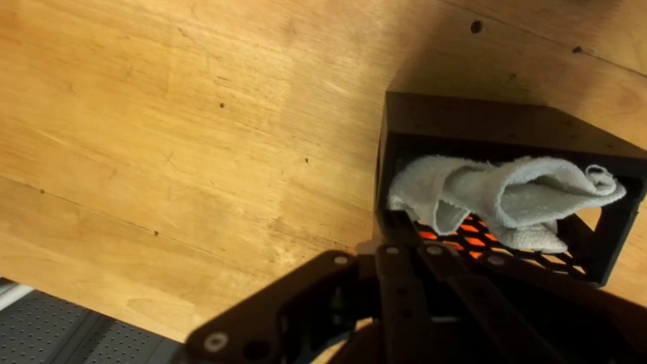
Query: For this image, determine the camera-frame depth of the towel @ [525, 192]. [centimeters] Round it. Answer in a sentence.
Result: The distance from the camera to the towel @ [525, 192] is 18cm.
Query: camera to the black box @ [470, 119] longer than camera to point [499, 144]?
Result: Yes
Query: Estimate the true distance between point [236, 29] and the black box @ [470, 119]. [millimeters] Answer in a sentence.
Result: Taking depth into account, point [236, 29] and the black box @ [470, 119] are 207mm apart.
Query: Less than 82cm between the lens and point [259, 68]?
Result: Yes
